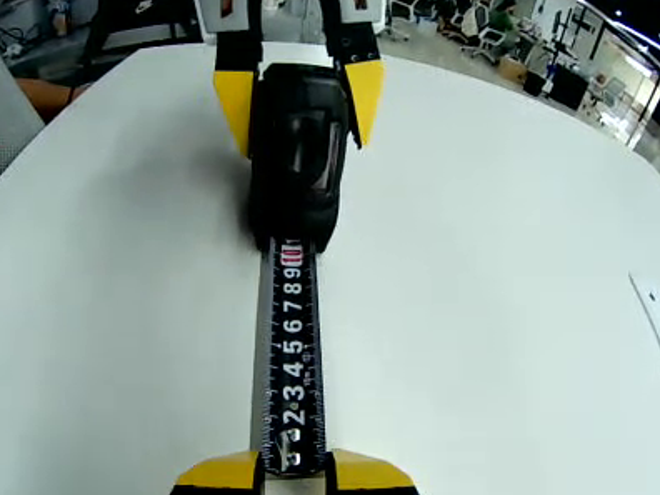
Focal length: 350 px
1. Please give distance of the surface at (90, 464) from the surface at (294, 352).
9.8 centimeters
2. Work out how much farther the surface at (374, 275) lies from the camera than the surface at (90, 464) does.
9.2 centimeters
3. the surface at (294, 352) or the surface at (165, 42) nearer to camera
the surface at (294, 352)
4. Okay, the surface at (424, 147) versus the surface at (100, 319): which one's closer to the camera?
the surface at (100, 319)
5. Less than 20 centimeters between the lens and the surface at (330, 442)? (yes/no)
yes
